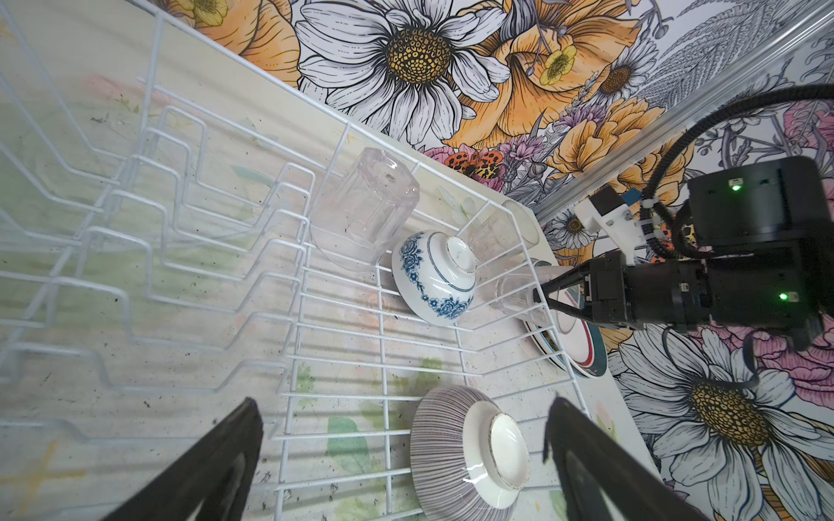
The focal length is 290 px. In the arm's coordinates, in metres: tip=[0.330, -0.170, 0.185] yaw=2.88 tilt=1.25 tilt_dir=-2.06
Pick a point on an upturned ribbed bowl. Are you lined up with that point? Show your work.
Upturned ribbed bowl: pixel (461, 450)
Where the gripper would land, going straight down: (256, 475)
Offset right in the picture ~ 0.127 m
Offset up in the picture ~ 0.015 m
Picture right, in the arm's axes = (cos(yaw), sin(yaw)) = (cos(2.88), sin(2.88)) = (-0.966, 0.259)
Picture up, in the arm's axes = (-sin(yaw), cos(yaw)) = (-0.259, -0.966)
Move = offset right * picture right + offset up * picture up = 0.127 * (-0.966, 0.259) + 0.015 * (-0.259, -0.966) = (-0.127, 0.018) m
New position = tip + move = (0.330, -0.170) + (-0.127, 0.018) = (0.203, -0.152) m
Length of the move = sqrt((-0.127)**2 + 0.018**2) = 0.128 m
Lined up (within 0.02 m)? 0.128 >= 0.02, so no
